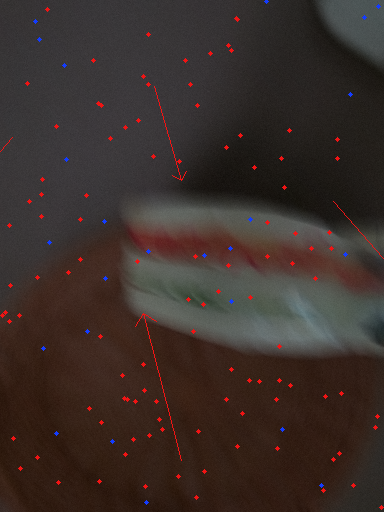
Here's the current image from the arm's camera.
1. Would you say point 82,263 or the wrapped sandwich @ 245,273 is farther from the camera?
point 82,263
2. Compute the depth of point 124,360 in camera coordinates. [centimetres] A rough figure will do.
34 cm
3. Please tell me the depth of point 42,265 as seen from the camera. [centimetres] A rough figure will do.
33 cm
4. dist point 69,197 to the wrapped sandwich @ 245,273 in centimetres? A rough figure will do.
21 cm
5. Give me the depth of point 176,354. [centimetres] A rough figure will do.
35 cm
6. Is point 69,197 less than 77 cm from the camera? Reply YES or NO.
YES
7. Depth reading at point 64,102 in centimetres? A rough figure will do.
31 cm
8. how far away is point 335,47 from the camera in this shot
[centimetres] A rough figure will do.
32 cm
